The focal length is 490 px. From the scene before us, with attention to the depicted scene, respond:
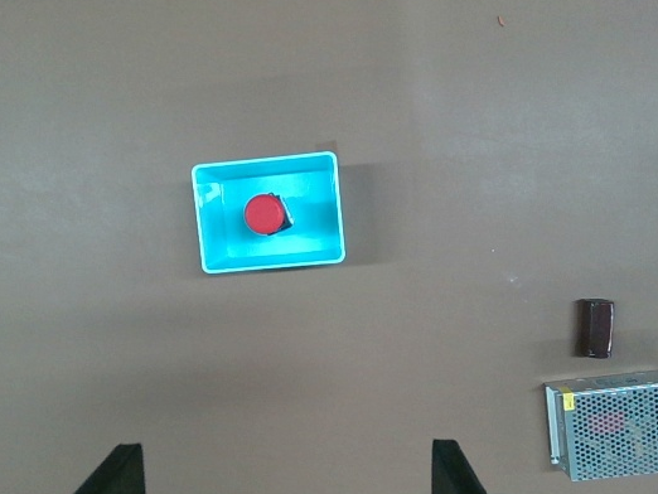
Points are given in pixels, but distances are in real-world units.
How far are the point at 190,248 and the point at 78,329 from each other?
17.1 centimetres

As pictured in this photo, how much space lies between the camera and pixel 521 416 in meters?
0.56

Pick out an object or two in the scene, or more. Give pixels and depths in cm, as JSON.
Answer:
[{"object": "red button", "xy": [265, 213], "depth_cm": 47.7}, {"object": "cyan box", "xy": [206, 218], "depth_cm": 51.3}]

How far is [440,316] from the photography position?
55.4 cm

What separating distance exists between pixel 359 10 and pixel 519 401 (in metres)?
0.47

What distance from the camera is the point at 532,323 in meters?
0.55

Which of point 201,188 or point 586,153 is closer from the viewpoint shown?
point 201,188

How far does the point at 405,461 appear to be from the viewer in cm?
56.6

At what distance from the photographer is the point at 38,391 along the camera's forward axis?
0.58 m

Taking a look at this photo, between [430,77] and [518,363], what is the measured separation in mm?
335

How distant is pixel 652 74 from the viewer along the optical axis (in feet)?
1.74

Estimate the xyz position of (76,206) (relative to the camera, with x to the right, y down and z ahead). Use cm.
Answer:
(-29.6, -4.8, 56.7)

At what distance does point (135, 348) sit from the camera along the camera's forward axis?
1.881ft

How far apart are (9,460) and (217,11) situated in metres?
0.60

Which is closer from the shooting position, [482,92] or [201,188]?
[201,188]

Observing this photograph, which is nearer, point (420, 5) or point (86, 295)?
point (420, 5)

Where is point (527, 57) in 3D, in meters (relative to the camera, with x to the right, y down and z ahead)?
(0.214, -0.204, 0.535)

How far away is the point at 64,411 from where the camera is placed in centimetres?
58.2
